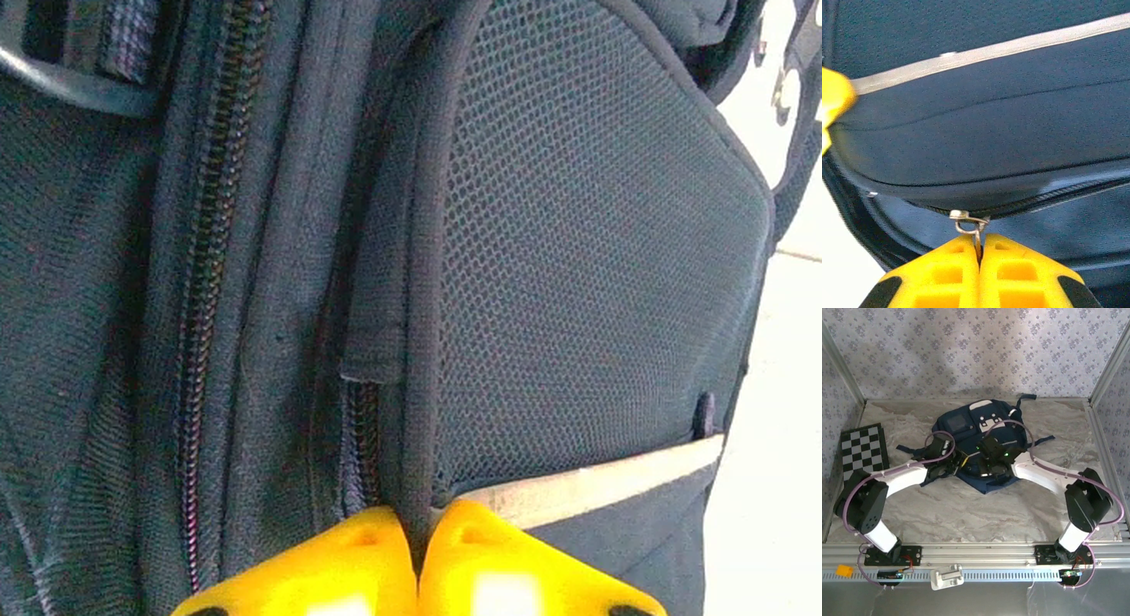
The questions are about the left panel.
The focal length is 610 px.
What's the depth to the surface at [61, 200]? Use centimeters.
8.5 cm.
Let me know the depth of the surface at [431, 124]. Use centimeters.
9.3 cm.
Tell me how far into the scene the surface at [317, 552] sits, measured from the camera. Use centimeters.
7.5 cm.
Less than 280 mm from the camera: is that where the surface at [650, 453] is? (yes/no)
Yes.
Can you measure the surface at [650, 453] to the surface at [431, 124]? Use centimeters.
13.4 cm.
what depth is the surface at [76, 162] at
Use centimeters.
8.6 cm.
